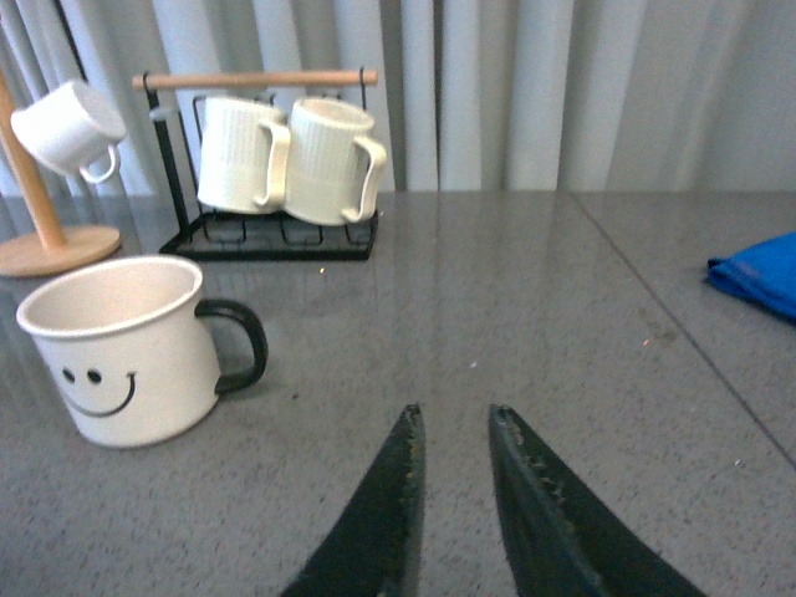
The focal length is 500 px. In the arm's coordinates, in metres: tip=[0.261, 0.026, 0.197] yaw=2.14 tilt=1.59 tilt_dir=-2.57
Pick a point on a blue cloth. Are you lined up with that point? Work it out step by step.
Blue cloth: at (758, 275)
Spot straight below the gripper: below the image
Offset right in the image ≈ 0.279 m
Offset up in the image ≈ 0.287 m
Image right, in the arm's axes = (cos(yaw), sin(yaw)) = (cos(2.14), sin(2.14)) = (-0.539, 0.842)
Image up, in the arm's axes = (-sin(yaw), cos(yaw)) = (-0.842, -0.539)
Move = offset right × image right + offset up × image up = 0.279 × (-0.539, 0.842) + 0.287 × (-0.842, -0.539) = (-0.392, 0.080) m
Goal = tip + move = (0.261, 0.026) + (-0.392, 0.080) = (-0.131, 0.106) m
Length of the move = √((-0.392)² + 0.080²) = 0.400 m
Lined up (within 0.02 m)? 0.400 ≥ 0.02, so no
